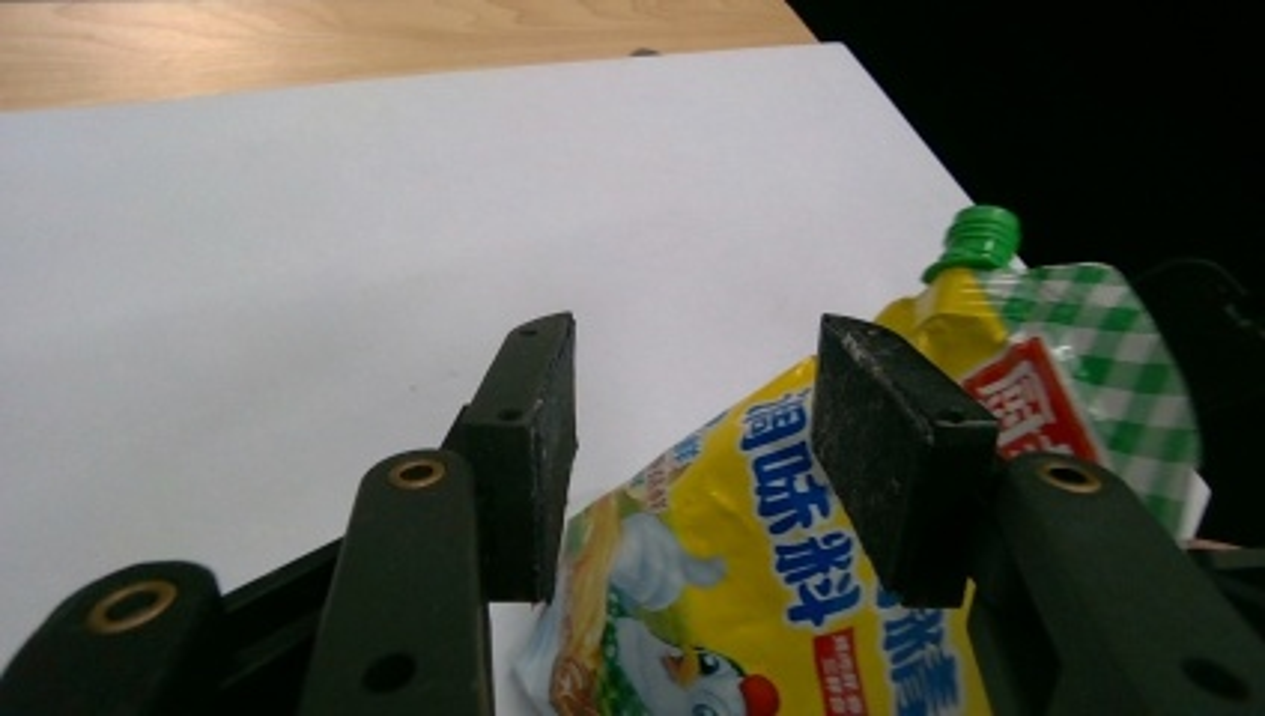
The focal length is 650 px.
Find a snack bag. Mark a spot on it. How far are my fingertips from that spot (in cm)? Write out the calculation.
Where the fingertips would meet: pixel (690, 369), depth ~ 11.2 cm
Snack bag: pixel (1039, 335), depth ~ 13.0 cm
Ahead = object depth - fingertip depth = 13.0 - 11.2 = 1.8 cm
Right of the fingertips ~ 7.3 cm
Down from the fingertips ~ -0.7 cm
Straight-line distance = sqrt(ahead**2 + right**2 + down**2) = sqrt(1.8**2 + 7.3**2 + (-0.7)**2) = 7.6 cm
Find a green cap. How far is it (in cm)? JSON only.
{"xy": [983, 240], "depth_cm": 15.4}
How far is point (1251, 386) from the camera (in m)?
0.298
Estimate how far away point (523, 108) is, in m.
0.366
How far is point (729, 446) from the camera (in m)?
0.184
